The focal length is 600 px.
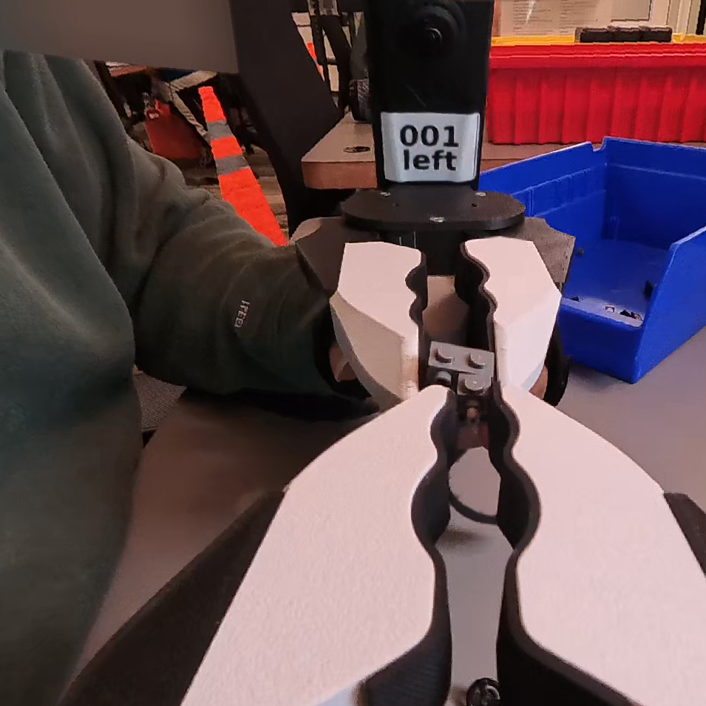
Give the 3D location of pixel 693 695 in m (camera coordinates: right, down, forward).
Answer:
(0.037, 0.038, 0.054)

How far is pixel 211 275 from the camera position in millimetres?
406

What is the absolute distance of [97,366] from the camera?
331 millimetres

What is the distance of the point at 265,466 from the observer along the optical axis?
36.1cm

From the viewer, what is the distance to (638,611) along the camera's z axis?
0.214 feet

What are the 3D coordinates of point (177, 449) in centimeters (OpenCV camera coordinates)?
(-10.1, 6.4, 38.9)

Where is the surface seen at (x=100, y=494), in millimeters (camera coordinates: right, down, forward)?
(-115, 72, 308)

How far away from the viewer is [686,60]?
72.4cm

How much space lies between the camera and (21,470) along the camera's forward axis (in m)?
0.274

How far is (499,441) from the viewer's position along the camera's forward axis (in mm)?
119

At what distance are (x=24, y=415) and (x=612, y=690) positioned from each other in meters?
0.275

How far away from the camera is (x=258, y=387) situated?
41.9 centimetres

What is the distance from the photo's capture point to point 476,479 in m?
0.322
